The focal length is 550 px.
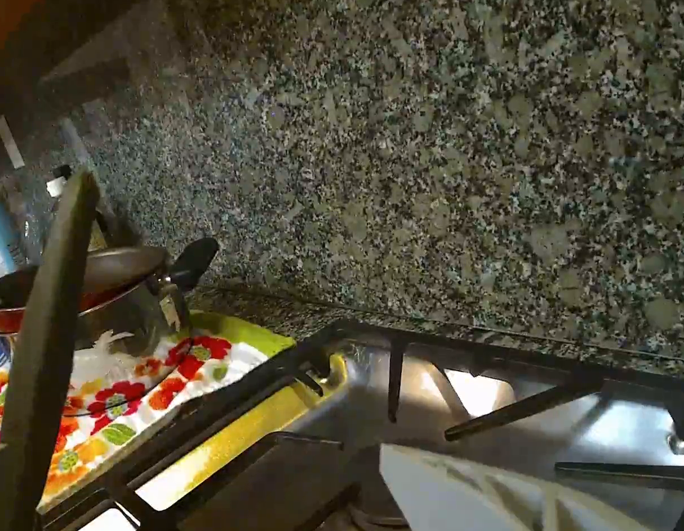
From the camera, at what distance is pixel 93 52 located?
0.687m

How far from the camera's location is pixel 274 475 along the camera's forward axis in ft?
1.047

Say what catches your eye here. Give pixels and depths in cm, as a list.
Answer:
- red pan [3,320]: 42.9 cm
- spoon handle [54,338]: 14.0 cm

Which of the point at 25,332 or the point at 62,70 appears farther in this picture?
the point at 62,70

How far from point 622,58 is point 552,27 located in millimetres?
45

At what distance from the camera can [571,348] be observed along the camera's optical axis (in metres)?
0.424

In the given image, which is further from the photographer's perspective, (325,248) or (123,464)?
(325,248)

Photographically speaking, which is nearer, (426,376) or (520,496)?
(520,496)

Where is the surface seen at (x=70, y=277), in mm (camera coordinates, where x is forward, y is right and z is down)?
(144, -75, 2)

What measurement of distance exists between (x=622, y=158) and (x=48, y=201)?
3.368 feet

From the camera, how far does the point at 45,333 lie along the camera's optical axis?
0.139m

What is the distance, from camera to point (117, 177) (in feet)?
2.598

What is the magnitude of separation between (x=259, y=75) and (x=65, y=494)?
40.0cm

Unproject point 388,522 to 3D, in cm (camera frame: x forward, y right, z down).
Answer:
(27.3, 2.7, 12.7)

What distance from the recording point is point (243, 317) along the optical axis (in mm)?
607

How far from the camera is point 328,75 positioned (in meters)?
0.465

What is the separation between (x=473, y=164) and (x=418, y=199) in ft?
0.188

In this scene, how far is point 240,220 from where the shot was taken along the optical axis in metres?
0.632
